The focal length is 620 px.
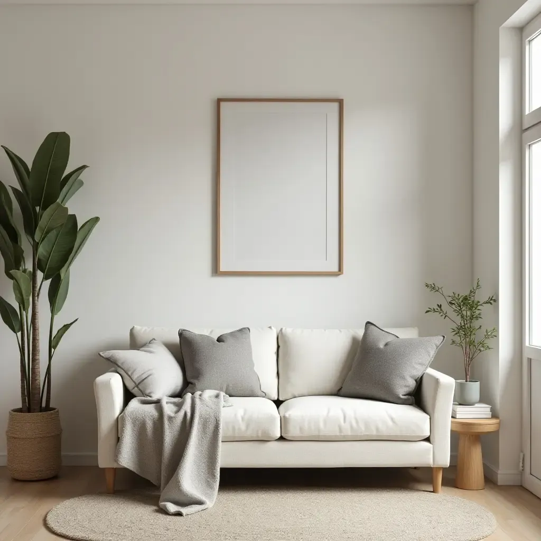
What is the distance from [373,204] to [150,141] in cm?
153

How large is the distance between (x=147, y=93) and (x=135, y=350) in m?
1.68

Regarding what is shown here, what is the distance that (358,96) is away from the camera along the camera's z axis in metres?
4.10

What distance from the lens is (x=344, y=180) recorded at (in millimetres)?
4098

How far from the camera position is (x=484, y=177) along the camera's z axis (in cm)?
389

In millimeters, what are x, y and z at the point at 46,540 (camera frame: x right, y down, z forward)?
(-974, 1174, 2684)

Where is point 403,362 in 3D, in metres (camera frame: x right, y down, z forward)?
(0.75, 0.52, 3.45)

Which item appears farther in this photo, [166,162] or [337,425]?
[166,162]

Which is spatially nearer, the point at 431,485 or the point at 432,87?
the point at 431,485

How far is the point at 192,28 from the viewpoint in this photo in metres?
4.07

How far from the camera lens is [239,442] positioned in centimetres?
319

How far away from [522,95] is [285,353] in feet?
6.81

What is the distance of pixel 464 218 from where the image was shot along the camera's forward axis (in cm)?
411

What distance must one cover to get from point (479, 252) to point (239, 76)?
6.36ft

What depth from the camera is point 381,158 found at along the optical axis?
411 cm

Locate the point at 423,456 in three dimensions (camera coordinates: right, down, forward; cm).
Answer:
(79, 97, 321)

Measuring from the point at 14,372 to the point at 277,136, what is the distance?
7.56 ft

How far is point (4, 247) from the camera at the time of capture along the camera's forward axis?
12.0 feet

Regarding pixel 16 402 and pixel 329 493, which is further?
pixel 16 402

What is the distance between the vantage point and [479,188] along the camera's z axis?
3979 millimetres

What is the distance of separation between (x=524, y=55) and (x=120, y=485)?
3.37 metres
